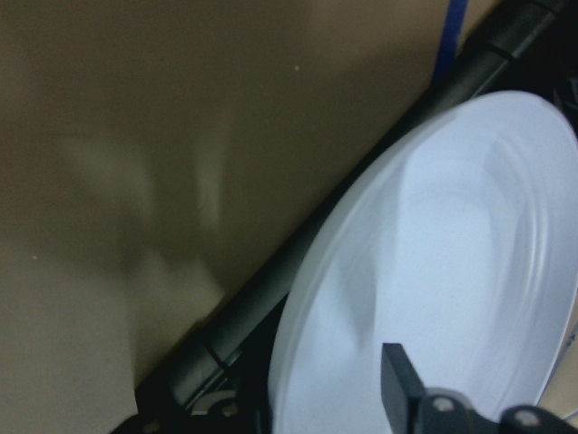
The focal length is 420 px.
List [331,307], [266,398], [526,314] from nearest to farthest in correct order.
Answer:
[266,398], [331,307], [526,314]

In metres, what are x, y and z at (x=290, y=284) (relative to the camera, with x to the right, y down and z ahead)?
(0.001, 0.028, 0.175)

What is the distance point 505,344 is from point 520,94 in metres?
0.13

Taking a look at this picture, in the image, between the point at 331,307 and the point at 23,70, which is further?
the point at 331,307

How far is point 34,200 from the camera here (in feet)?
0.43

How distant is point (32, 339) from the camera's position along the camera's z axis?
0.15 metres

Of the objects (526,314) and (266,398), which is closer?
(266,398)

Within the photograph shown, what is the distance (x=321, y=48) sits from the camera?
0.15 meters

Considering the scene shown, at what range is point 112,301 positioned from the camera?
159mm

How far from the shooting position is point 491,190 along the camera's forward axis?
7.13 inches

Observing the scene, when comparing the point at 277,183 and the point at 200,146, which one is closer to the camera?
the point at 200,146

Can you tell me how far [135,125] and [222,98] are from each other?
30 millimetres

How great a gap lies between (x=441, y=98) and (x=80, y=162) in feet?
0.45

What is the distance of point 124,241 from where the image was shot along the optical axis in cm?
15.0

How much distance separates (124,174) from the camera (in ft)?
0.46

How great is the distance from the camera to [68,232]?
0.14 metres

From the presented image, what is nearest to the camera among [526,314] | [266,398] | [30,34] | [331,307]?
[30,34]

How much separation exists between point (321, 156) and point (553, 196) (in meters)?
0.11

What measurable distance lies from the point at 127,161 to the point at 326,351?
0.10m

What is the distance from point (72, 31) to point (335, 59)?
0.09 metres

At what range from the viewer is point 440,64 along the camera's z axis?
6.85 inches

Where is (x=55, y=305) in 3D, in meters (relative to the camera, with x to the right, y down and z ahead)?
(-0.083, 0.031, 0.150)

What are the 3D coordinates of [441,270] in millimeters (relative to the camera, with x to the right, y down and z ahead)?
(68, 24, 186)
